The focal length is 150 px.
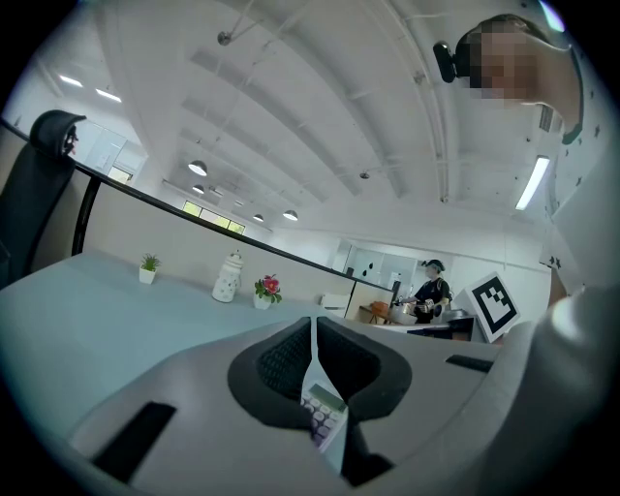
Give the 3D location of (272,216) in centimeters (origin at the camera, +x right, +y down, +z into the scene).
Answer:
(-162.9, -126.9, 608.2)

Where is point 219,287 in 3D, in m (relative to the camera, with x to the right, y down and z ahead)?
(-0.323, 0.146, 0.460)

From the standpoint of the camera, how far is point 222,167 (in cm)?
422.4

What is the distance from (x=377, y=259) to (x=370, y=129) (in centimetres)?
383.4

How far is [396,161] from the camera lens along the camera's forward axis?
2614 mm

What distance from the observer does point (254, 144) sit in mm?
3360

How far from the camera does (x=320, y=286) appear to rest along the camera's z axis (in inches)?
40.09

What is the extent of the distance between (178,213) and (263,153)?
4080 mm

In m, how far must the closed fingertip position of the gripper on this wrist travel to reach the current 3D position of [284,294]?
0.75

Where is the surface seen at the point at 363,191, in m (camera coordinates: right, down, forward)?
(1.641, -1.704, 4.242)

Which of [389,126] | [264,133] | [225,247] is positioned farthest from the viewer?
[264,133]

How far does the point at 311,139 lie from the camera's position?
9.832ft

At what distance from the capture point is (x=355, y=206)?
4422 mm

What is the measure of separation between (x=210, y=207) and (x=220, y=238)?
18.077 ft

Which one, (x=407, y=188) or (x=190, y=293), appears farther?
(x=407, y=188)

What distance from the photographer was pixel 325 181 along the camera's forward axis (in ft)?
14.12

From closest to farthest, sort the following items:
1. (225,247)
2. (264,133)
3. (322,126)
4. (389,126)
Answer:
(225,247) → (389,126) → (322,126) → (264,133)

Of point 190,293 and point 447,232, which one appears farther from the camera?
point 447,232

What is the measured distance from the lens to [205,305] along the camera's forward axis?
1.268ft

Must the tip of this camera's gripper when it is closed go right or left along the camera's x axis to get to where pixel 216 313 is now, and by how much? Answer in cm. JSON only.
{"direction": "left", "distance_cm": 29.4}

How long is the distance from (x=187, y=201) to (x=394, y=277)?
7.71 meters

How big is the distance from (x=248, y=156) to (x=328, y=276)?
14.494 ft

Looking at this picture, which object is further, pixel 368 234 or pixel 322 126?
pixel 368 234

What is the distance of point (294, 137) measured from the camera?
115.65 inches

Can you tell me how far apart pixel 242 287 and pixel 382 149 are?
11.202ft

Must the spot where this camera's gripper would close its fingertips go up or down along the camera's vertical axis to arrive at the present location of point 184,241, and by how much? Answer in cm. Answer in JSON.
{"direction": "up", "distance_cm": 7.0}

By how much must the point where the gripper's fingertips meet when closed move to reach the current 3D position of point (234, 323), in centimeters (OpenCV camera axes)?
(-23.2, 17.4, 26.5)
